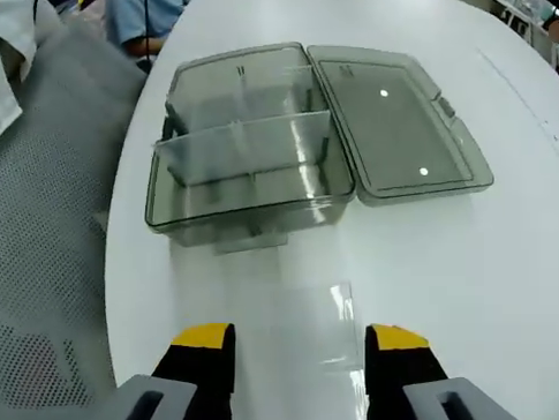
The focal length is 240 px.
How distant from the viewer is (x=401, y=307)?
13.3 centimetres

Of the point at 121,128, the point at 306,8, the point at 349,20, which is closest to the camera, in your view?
the point at 121,128

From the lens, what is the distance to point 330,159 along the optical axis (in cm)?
15.6

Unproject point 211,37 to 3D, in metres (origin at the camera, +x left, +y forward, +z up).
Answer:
(0.111, 0.299, 0.267)

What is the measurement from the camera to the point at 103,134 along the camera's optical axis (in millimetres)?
218

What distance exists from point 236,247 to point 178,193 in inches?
2.47

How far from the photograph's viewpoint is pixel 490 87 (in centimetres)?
22.3

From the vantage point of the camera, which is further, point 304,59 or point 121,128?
point 121,128

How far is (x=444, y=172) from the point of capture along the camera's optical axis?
5.69 inches

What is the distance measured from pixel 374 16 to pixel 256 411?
1.776 ft

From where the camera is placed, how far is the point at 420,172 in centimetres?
14.5

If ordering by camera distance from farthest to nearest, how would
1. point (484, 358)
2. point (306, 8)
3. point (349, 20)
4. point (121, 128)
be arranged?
point (306, 8), point (349, 20), point (121, 128), point (484, 358)

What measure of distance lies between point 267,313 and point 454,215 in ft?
0.513

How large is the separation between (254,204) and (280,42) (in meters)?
0.241

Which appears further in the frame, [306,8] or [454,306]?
[306,8]

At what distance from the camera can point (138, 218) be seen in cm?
17.7

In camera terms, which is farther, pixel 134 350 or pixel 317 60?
pixel 317 60

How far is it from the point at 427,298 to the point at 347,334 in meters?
0.059

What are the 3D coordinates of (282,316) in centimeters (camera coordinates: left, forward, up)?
(-0.1, 14.0, -6.5)

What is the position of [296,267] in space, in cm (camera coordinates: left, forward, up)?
(-1.1, 15.2, -3.6)

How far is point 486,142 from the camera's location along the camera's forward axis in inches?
7.12

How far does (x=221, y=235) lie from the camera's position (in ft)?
0.484

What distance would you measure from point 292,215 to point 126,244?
0.140m
